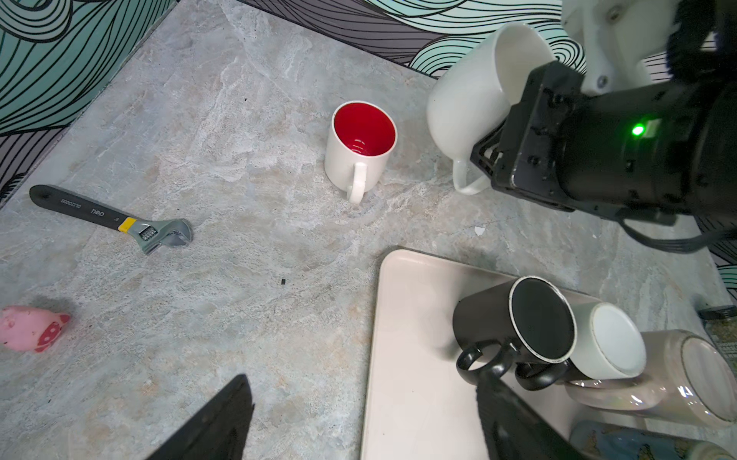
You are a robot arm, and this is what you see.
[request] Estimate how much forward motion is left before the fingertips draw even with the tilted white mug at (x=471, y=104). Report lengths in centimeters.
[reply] 16.9
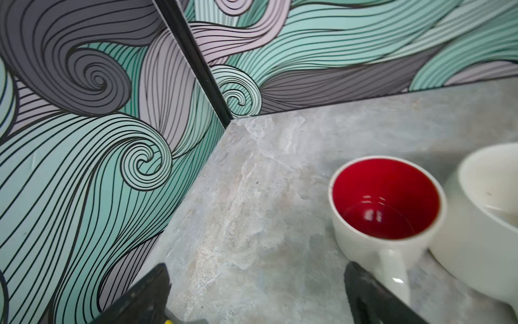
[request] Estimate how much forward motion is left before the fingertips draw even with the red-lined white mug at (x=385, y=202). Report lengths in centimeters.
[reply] 10.2
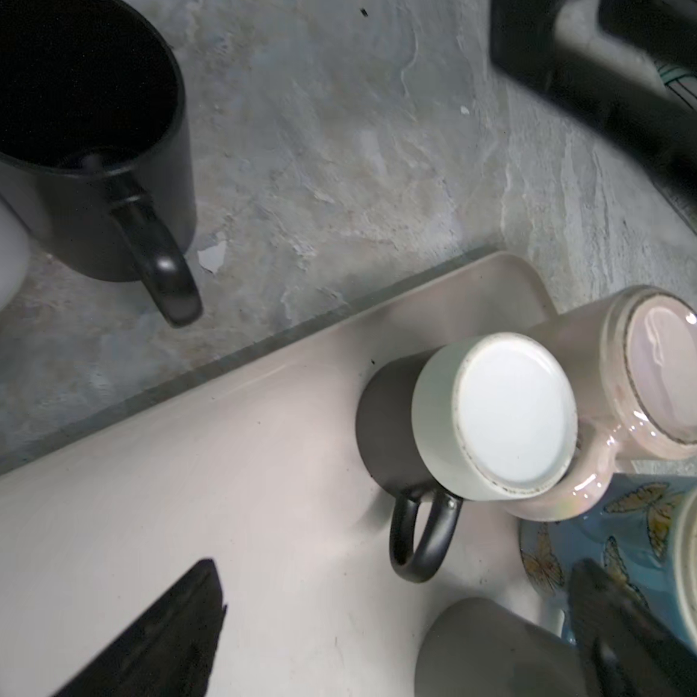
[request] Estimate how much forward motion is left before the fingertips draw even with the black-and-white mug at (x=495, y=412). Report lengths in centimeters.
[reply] 8.3
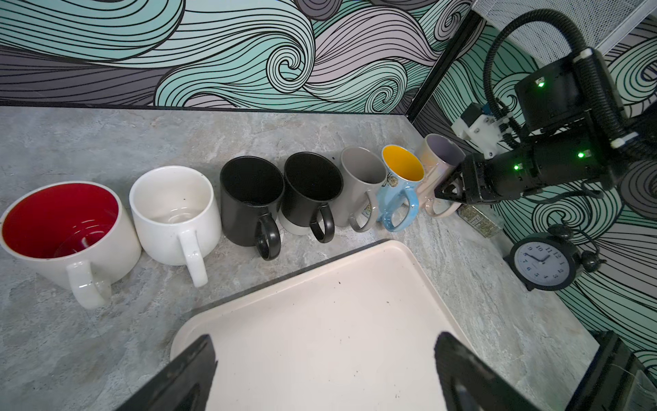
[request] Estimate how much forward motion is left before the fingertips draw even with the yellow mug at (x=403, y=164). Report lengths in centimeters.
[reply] 36.5
